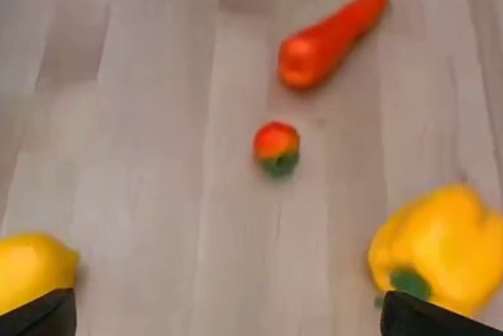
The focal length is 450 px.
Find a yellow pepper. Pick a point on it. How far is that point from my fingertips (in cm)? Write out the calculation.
Where the fingertips would meet: at (230, 312), depth ≈ 11.0 cm
Yellow pepper: at (441, 248), depth ≈ 25.5 cm
Forward = object depth − fingertip depth = 25.5 − 11.0 = 14.5 cm
Right of the fingertips ≈ 13.4 cm
Down from the fingertips ≈ -1.1 cm
Distance = √(forward² + right² + down²) = √(14.5² + 13.4² + (-1.1)²) = 19.8 cm
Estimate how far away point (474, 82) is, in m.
0.385
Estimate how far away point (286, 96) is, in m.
0.368
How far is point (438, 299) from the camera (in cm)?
26.0
